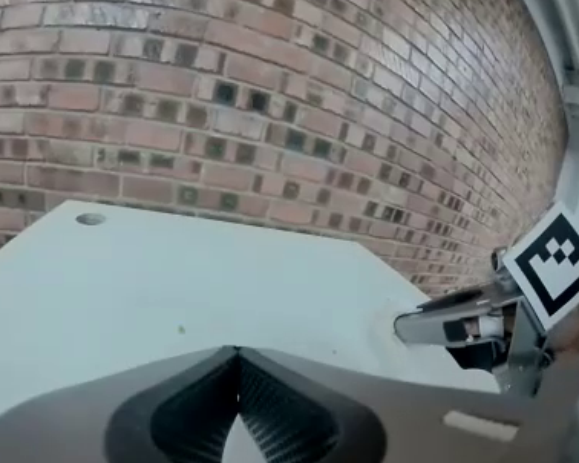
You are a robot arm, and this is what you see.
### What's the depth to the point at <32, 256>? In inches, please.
I'd say 7.2 in.

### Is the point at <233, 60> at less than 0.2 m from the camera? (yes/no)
no

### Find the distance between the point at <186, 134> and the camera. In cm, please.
Depth: 43.5 cm.

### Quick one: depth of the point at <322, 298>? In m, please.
I'd say 0.362 m.

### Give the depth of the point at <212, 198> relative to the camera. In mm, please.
That's 516 mm.

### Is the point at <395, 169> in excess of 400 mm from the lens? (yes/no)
yes

